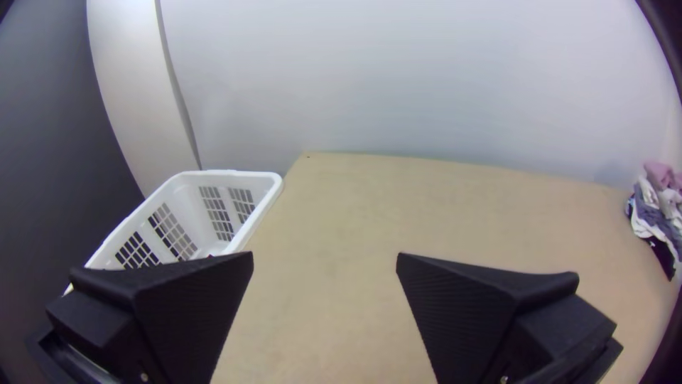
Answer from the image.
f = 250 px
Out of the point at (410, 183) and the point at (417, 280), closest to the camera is the point at (417, 280).
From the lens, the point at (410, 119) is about 20.1 in away.
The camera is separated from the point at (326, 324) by 10.4 in.
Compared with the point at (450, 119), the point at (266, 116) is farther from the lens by 4.1 in.
